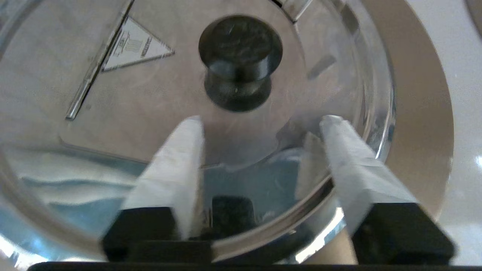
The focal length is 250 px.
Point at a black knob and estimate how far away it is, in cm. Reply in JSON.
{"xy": [240, 42], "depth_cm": 13.1}
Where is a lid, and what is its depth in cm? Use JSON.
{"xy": [118, 67], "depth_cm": 15.1}
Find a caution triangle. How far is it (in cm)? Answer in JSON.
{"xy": [138, 48], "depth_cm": 15.7}
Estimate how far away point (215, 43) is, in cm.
12.9
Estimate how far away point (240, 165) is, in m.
0.105
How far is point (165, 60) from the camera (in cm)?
15.6
